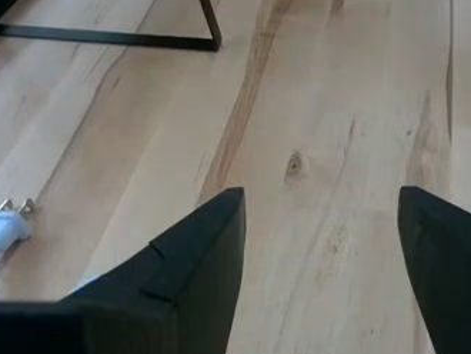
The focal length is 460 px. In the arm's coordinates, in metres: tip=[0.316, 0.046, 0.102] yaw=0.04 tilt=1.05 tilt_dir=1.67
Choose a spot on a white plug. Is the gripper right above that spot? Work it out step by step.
White plug: at (3, 227)
Going straight down, the gripper lands at: (336, 340)
Offset right in the image ~ -0.164 m
Offset up in the image ~ 0.054 m
Image right, in the arm's axes = (cos(yaw), sin(yaw)) = (cos(0.04), sin(0.04)) = (0.999, 0.040)
Image up, in the arm's axes = (-sin(yaw), cos(yaw)) = (-0.040, 0.999)
Move = offset right * image right + offset up * image up = -0.164 * (0.999, 0.040) + 0.054 * (-0.040, 0.999) = (-0.166, 0.047) m
Goal = tip + move = (0.316, 0.046) + (-0.166, 0.047) = (0.150, 0.093) m
Distance to move = sqrt((-0.166)**2 + 0.047**2) = 0.173 m
Lined up (within 0.02 m)? 0.173 >= 0.02, so no
